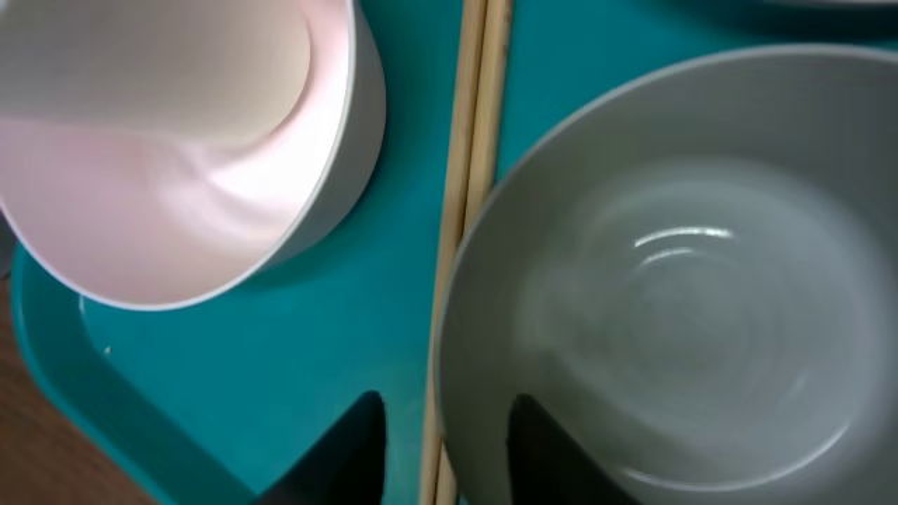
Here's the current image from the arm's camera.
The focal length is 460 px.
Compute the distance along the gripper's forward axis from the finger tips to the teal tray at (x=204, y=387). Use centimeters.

5.9 cm

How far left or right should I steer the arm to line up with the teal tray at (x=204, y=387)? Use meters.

0.090 m left

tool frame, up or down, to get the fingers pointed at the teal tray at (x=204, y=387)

down

